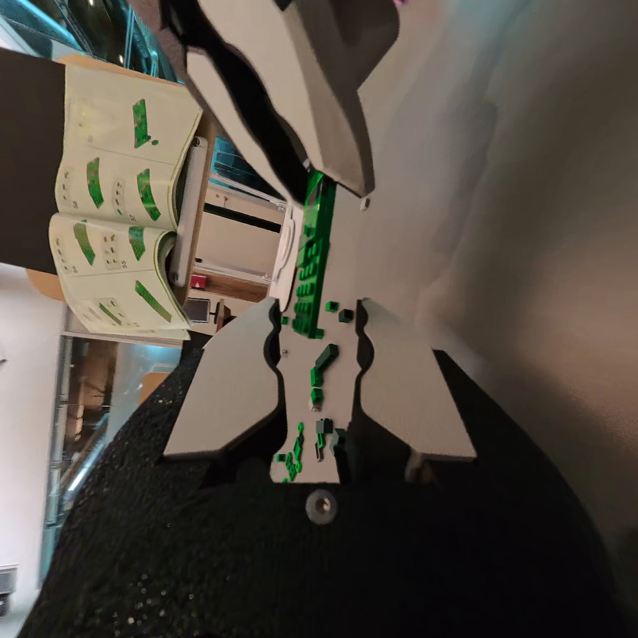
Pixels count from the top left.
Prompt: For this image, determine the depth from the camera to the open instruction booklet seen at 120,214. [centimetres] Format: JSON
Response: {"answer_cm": 38.0}

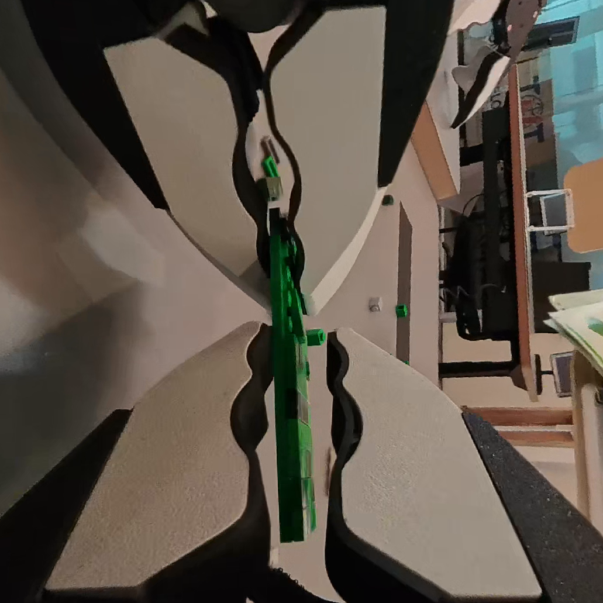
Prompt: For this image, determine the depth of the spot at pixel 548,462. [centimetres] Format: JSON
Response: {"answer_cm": 329.4}

